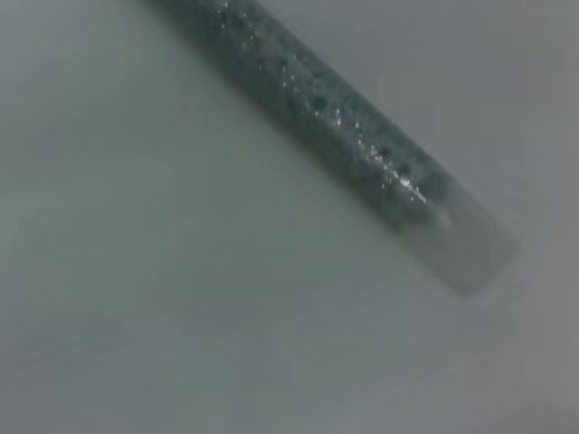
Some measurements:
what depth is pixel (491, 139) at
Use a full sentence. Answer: Pixel (491, 139) appears at a camera distance of 23.3 cm.
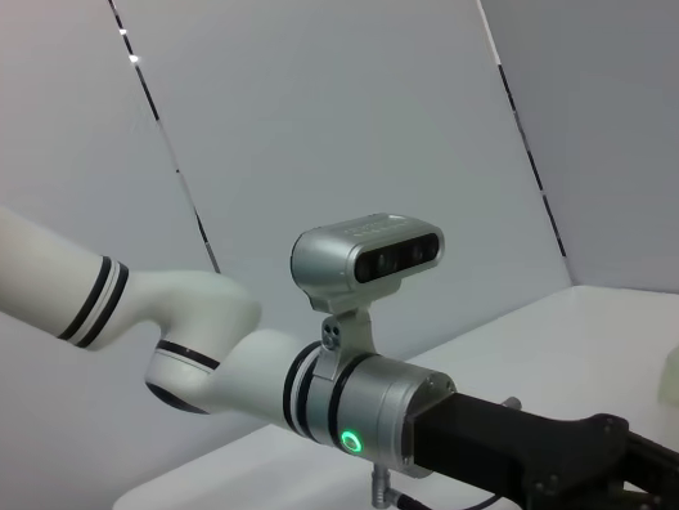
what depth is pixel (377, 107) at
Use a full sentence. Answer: Pixel (377, 107) appears at a camera distance of 91.0 cm.
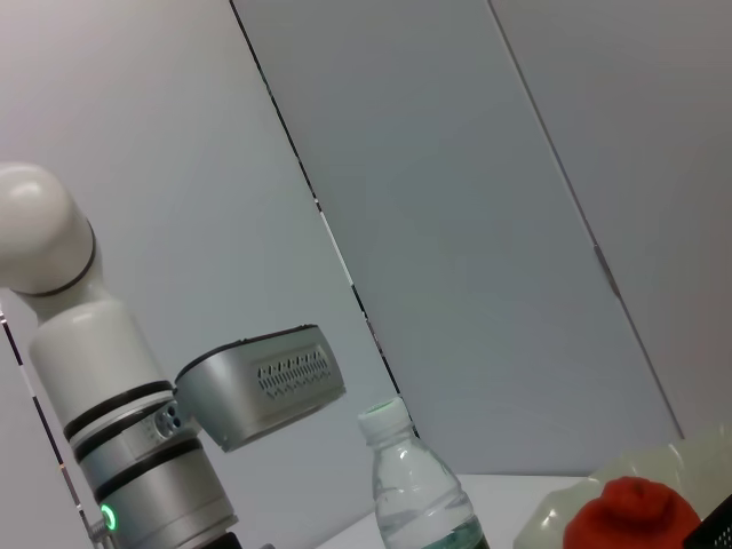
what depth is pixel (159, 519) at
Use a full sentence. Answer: Pixel (159, 519) appears at a camera distance of 34.6 cm.
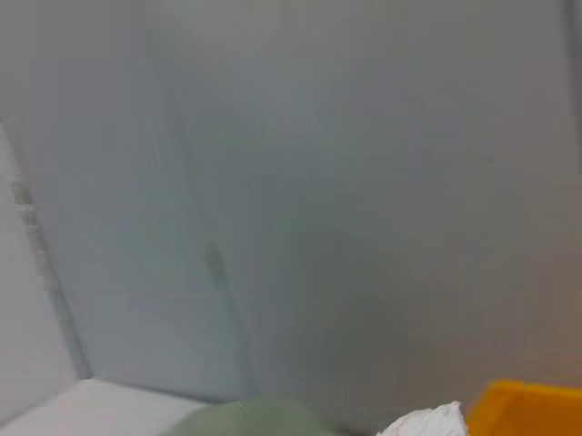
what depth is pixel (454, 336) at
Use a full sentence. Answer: Pixel (454, 336) appears at a camera distance of 46.5 cm.
